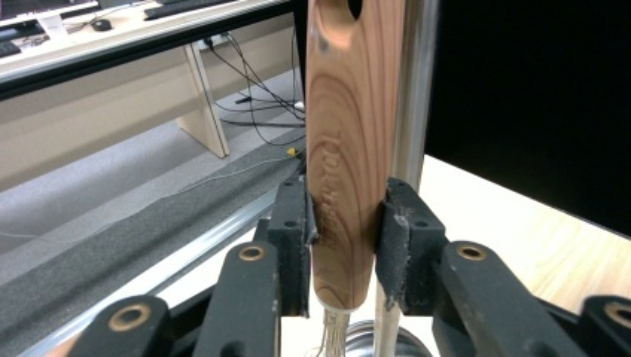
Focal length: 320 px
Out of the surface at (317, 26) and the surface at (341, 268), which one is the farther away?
The farther one is the surface at (341, 268).

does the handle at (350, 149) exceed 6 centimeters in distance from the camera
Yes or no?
yes

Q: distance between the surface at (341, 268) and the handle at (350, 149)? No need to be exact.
It comes to 4 centimeters.

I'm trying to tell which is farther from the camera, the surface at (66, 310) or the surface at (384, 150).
The surface at (66, 310) is more distant.

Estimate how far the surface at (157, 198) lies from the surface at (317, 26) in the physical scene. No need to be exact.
It's about 181 centimeters.

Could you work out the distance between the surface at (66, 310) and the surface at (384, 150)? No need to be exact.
That's roughly 155 centimeters.

